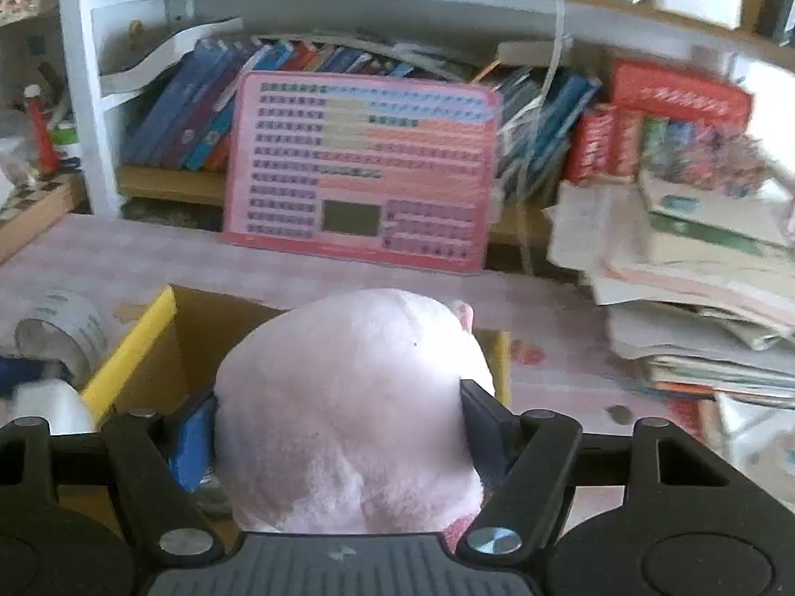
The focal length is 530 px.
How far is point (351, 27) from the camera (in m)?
0.728
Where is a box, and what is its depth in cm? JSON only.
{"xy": [132, 352], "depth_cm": 32.0}
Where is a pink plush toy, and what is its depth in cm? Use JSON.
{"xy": [349, 407], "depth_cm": 10.8}
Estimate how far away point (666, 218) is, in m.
0.447
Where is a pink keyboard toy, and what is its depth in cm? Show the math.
Position in the image: (363, 169)
Endpoints: (231, 151), (494, 181)
Apparent size = √((494 - 231)² + (181 - 151)²) = 265 px
Real size ≈ 31.7 cm
Depth = focal length · real size / apparent size = 530 · 31.7 / 265 = 63.4 cm
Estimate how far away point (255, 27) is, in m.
0.780
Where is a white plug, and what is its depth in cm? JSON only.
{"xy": [51, 407], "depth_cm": 15.7}
